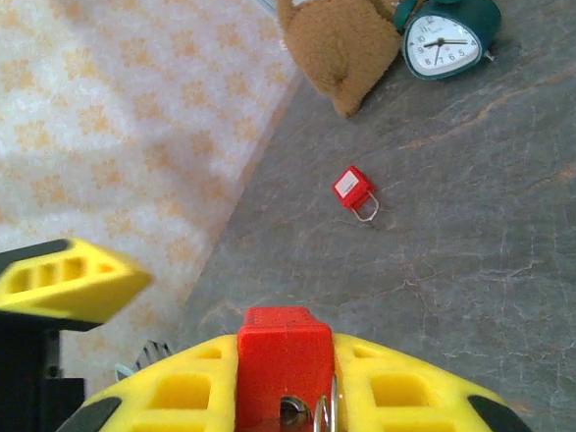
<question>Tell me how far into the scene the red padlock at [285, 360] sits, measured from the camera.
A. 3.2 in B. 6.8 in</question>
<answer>A</answer>
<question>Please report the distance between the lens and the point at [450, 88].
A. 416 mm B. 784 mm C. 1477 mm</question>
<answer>A</answer>
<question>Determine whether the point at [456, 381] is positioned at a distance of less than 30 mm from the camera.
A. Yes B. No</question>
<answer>B</answer>
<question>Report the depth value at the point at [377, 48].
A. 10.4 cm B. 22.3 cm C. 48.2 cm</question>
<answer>C</answer>
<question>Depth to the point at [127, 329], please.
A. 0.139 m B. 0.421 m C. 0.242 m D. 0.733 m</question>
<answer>D</answer>
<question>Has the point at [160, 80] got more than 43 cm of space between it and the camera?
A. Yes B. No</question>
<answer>A</answer>
